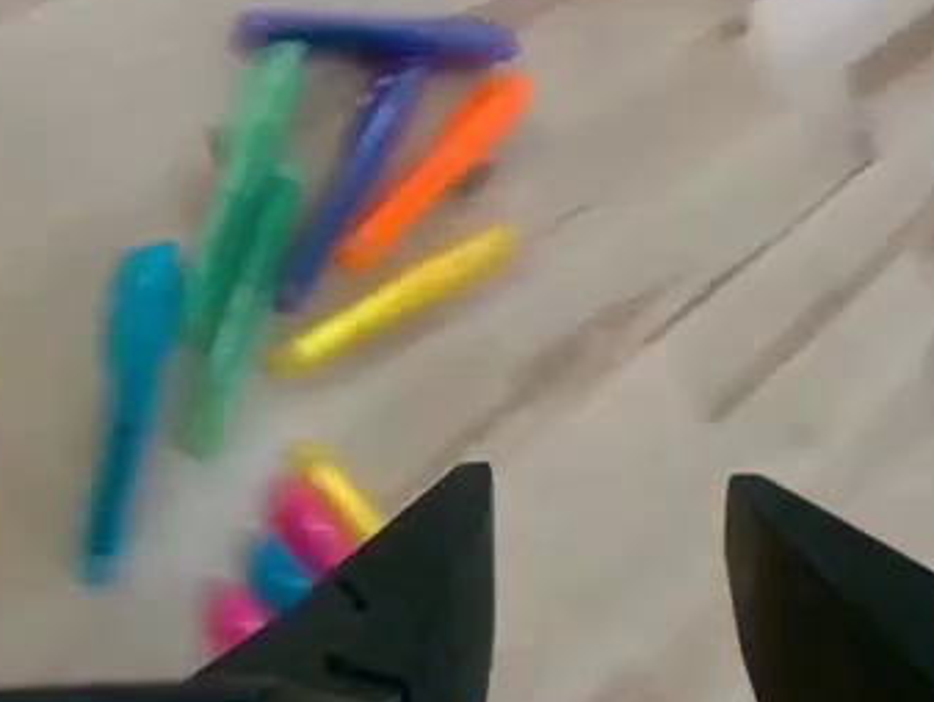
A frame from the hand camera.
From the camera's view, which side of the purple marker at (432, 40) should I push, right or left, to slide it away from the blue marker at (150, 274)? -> left
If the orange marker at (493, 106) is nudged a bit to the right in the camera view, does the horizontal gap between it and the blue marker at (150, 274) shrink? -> no
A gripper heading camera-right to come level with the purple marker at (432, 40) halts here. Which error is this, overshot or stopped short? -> overshot
